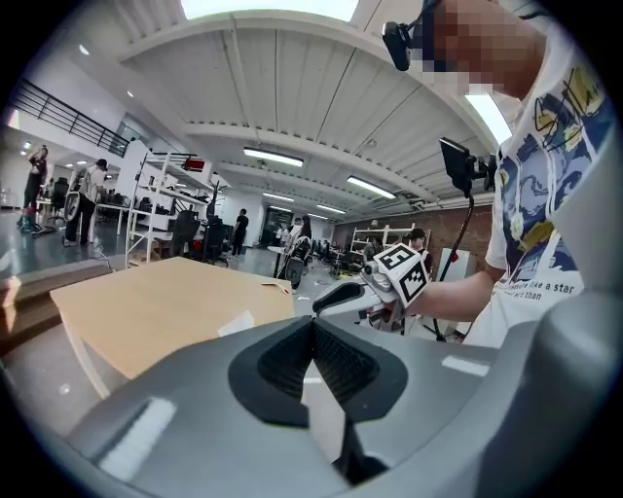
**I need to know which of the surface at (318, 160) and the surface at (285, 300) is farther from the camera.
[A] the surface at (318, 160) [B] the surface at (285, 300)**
A

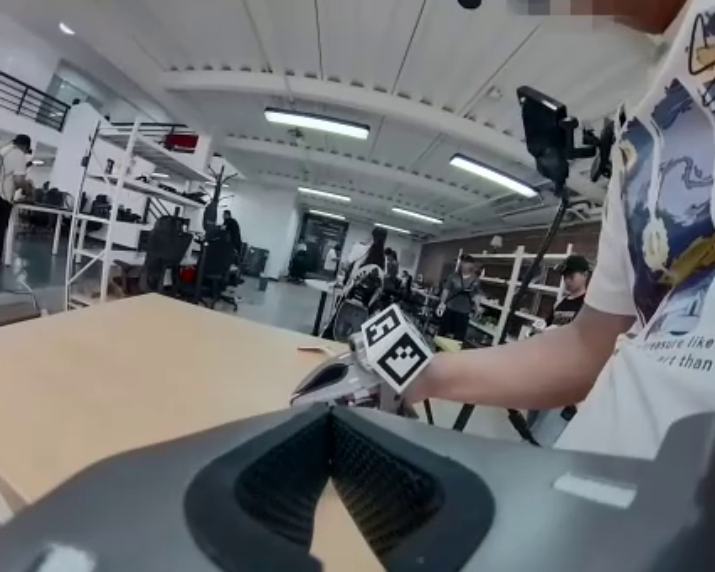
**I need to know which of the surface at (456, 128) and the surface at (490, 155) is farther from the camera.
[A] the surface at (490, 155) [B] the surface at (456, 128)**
A

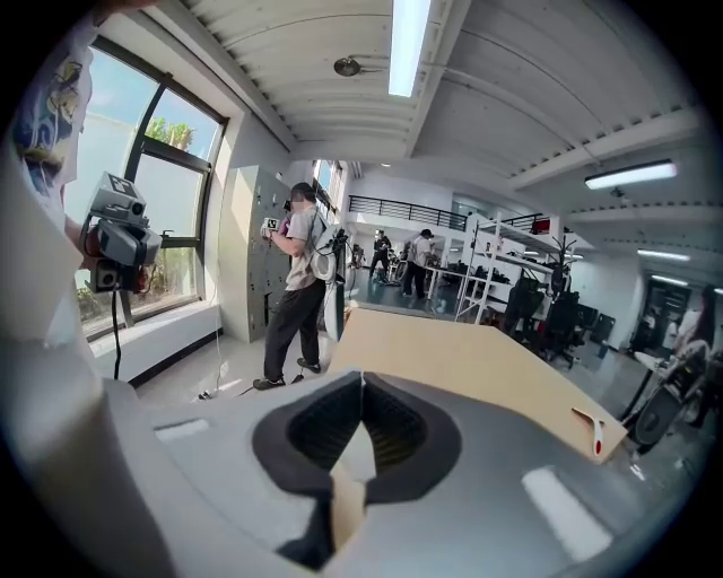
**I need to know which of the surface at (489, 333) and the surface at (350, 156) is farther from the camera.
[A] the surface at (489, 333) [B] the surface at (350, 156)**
B

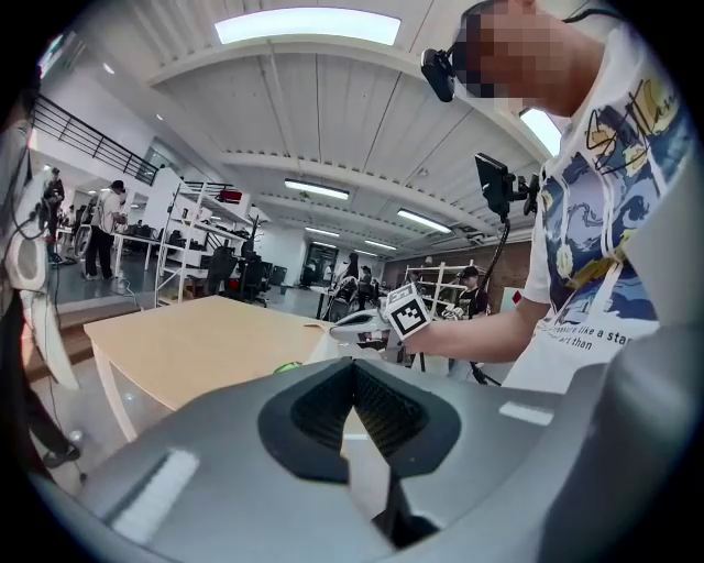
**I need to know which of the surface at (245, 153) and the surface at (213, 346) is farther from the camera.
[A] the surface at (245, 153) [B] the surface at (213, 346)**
A

